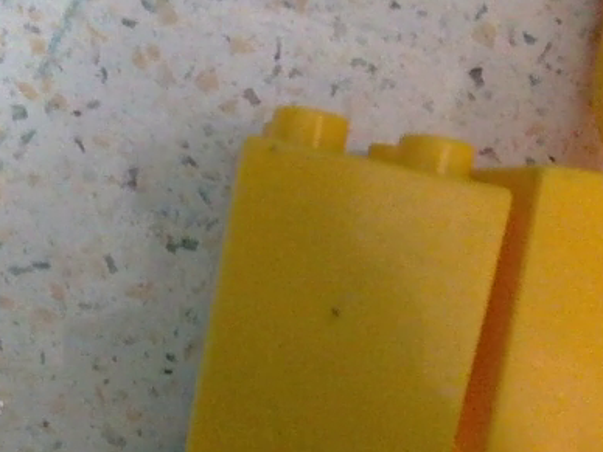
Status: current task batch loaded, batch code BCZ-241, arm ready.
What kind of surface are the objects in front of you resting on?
A pale, speckled, terrazzo-like surface
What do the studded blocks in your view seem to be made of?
They seem to be made of hard, smooth plastic.
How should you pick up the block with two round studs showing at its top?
Grip its opposite flat sides firmly
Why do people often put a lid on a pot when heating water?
A lid keeps heat in, so the water boils sooner.
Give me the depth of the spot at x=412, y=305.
2.7 inches.
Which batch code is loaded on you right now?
The loaded batch code is BCZ-241.
